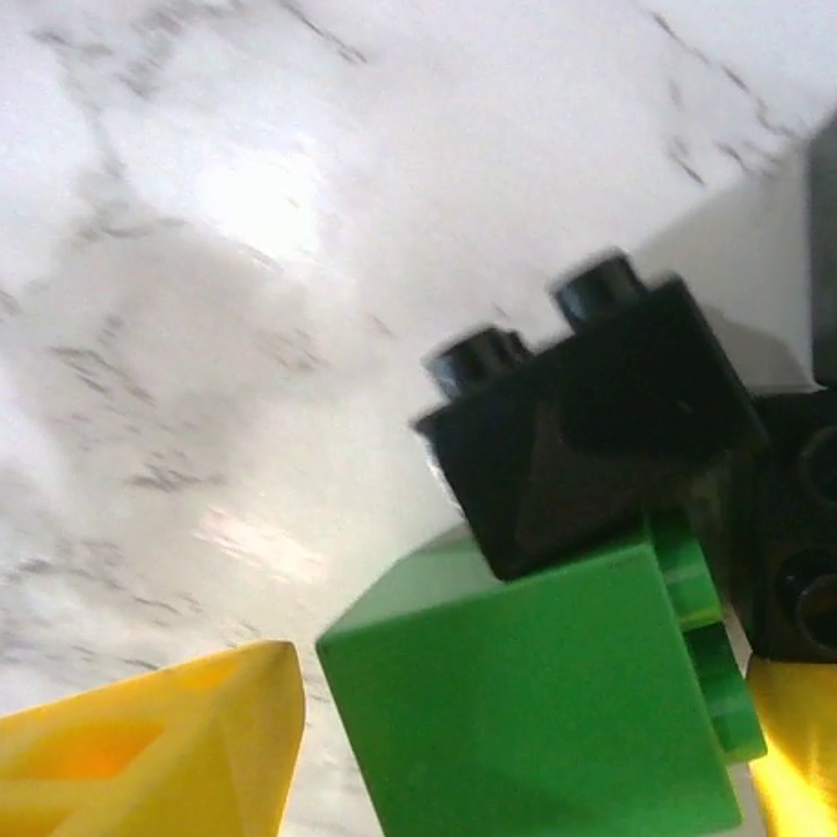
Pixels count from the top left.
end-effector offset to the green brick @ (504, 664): 0.2cm to the left, then 1.7cm up, then 1.4cm back
